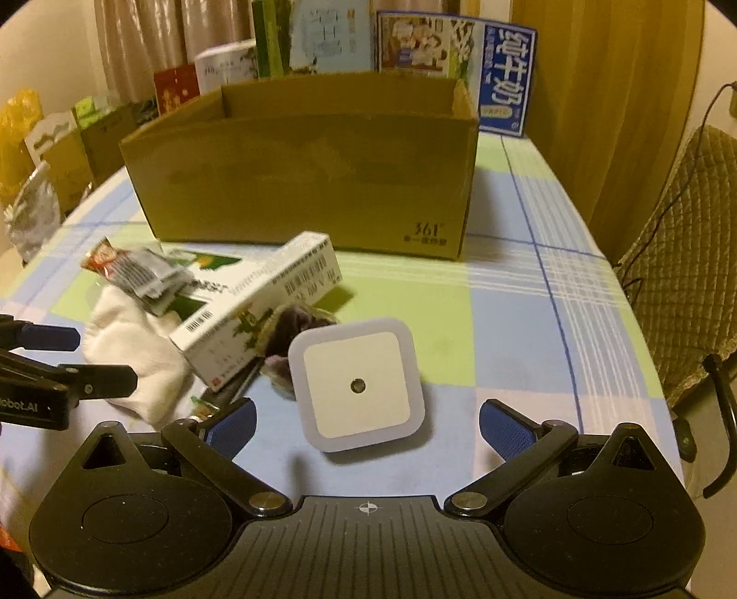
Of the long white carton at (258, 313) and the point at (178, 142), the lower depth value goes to the long white carton at (258, 313).
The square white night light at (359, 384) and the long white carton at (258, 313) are eighty-one millimetres apart.
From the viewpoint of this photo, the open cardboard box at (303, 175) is two hundred fifty-seven millimetres away.
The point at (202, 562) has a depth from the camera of thirty-nine millimetres.
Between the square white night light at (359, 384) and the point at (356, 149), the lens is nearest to the square white night light at (359, 384).
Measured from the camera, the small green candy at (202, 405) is one hundred ninety-two millimetres away.
